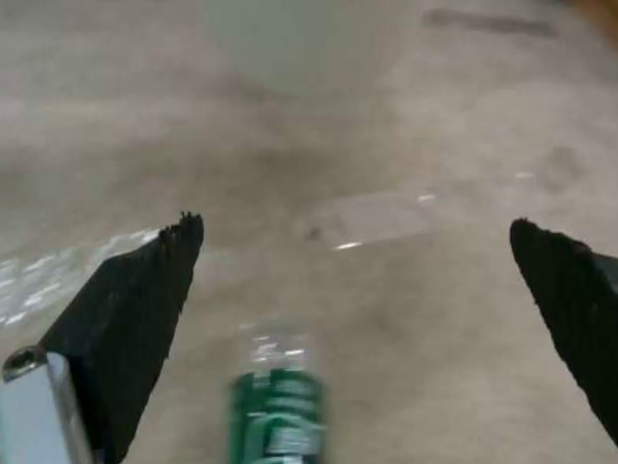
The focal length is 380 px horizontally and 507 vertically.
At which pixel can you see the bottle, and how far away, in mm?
[276,409], 209 mm

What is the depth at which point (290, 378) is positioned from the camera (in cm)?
21.9

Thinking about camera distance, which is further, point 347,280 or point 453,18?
point 453,18

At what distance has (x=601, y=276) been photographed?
0.085m

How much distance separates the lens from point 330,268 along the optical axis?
33.8cm

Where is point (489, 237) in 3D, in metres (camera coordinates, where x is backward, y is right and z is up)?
(-0.391, 0.190, -0.004)

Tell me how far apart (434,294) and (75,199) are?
0.320 metres

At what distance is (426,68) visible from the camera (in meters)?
0.547

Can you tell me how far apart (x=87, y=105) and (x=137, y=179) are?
9.8 centimetres

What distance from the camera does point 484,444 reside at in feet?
0.918

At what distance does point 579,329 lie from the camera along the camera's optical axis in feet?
0.301

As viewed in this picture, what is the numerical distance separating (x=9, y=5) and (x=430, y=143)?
51.2 cm

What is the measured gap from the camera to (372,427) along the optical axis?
10.79 inches

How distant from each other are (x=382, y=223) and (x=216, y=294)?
0.168 metres

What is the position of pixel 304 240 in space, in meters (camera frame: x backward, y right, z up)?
(-0.350, -0.004, -0.006)

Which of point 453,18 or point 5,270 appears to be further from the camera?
point 453,18

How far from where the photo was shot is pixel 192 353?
0.280m

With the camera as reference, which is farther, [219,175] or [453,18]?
[453,18]
